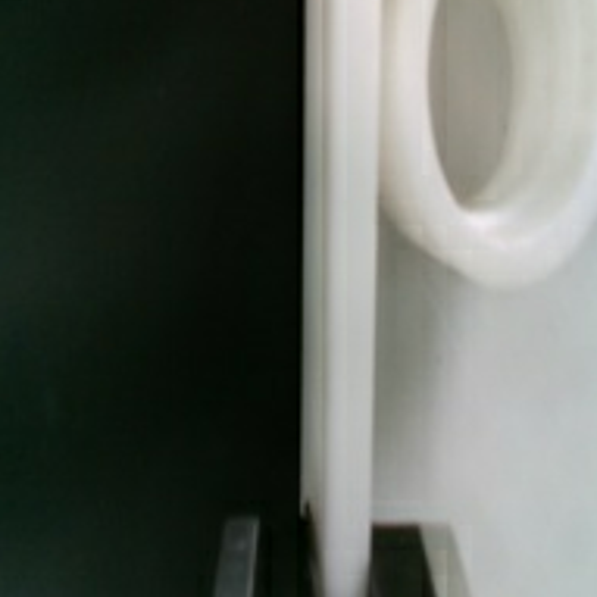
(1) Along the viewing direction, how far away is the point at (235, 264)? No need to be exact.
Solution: 4 inches
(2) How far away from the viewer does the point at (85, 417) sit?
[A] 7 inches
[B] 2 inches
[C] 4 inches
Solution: C
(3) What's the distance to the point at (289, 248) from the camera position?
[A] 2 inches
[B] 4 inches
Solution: B
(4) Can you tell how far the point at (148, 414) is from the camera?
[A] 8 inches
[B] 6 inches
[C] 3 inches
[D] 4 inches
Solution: D
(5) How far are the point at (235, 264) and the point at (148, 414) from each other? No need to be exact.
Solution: 1 inch
